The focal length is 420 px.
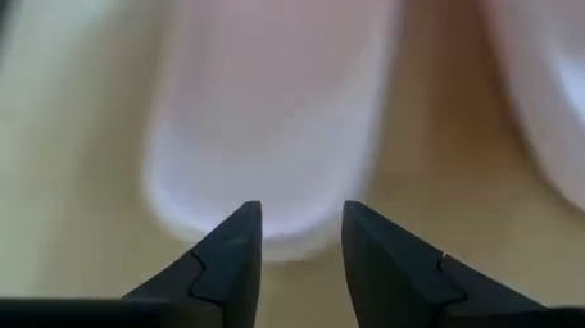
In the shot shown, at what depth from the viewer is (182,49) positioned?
186 millimetres

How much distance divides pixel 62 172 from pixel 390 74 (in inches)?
5.73

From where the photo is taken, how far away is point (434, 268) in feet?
0.233

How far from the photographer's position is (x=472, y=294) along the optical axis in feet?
0.207

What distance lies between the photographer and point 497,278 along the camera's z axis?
0.490 ft

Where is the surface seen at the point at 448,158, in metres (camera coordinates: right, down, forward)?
(0.060, -0.002, 0.163)

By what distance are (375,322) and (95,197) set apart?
0.420ft

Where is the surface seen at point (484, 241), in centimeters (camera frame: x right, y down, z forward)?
(6.8, 2.8, 15.3)

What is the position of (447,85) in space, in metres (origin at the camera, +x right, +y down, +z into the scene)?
(0.063, -0.032, 0.173)

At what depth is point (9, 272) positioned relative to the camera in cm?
16.0

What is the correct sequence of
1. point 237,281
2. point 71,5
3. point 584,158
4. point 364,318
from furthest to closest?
point 71,5
point 584,158
point 364,318
point 237,281

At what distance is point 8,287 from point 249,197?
0.334 feet

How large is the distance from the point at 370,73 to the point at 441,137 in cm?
3.9

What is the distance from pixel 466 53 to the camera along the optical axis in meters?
0.177

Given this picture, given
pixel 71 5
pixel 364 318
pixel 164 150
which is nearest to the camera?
pixel 364 318

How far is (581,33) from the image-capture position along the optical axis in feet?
0.514

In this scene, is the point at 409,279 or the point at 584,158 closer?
the point at 409,279

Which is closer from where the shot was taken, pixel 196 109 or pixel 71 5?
pixel 196 109

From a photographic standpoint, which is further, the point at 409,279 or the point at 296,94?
the point at 296,94

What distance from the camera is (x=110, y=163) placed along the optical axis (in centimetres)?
17.1

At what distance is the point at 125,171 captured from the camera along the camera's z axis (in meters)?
0.170

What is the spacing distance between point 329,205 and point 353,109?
4.2 centimetres

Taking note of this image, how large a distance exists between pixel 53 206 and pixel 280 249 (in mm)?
97
